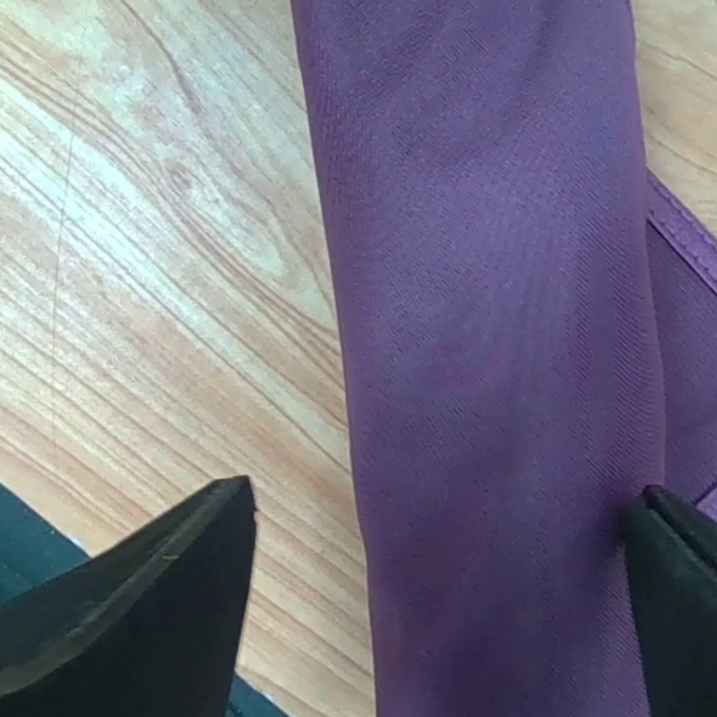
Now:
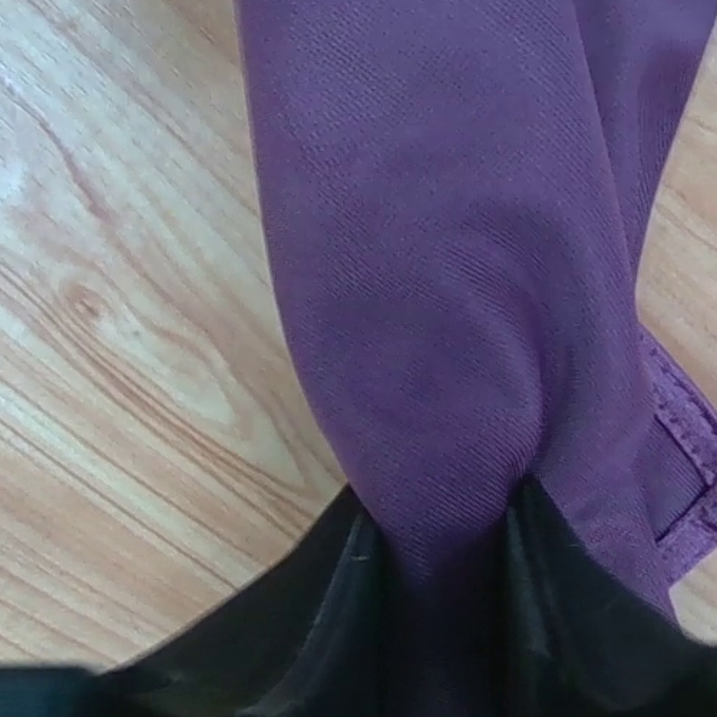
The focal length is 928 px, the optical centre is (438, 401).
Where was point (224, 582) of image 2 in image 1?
[271, 403]
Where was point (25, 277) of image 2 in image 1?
[140, 155]
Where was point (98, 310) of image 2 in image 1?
[190, 182]
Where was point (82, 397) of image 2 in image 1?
[175, 247]
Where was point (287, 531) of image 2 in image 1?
[321, 366]
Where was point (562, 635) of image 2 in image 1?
on the gripper
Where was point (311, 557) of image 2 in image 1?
on the gripper
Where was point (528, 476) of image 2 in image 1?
moved
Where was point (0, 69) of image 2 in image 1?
[134, 5]
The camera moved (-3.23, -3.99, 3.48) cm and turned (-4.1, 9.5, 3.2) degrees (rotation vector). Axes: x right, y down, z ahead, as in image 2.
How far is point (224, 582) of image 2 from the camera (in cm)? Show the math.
Match in image 1: (271, 403)
Lens distortion: small
With the camera's turn undone = (271, 403) rotated by (4.1, -9.5, -3.2) degrees = (104, 349)
Parallax in y = 349 − 582 = -233 px
Pixels from centre = 349 − 401 = -52 px
Depth = (focal length × move down − pixels from centre × move ahead) / parallax = (928 × (-3.99) − (-52) × 3.48) / (-233) = (-3702.72 − (-180.96)) / (-233) = -3521.76 / (-233) = 15.1 cm
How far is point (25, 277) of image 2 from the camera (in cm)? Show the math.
Match in image 1: (140, 155)
Lens distortion: small
With the camera's turn undone = (140, 155) rotated by (4.1, -9.5, -3.2) degrees = (-67, 85)
Parallax in y = 85 − 277 = -192 px
Pixels from centre = 85 − 401 = -316 px
Depth = (focal length × move down − pixels from centre × move ahead) / parallax = (928 × (-3.99) − (-316) × 3.48) / (-192) = (-3702.72 − (-1099.68)) / (-192) = -2603.04 / (-192) = 13.6 cm
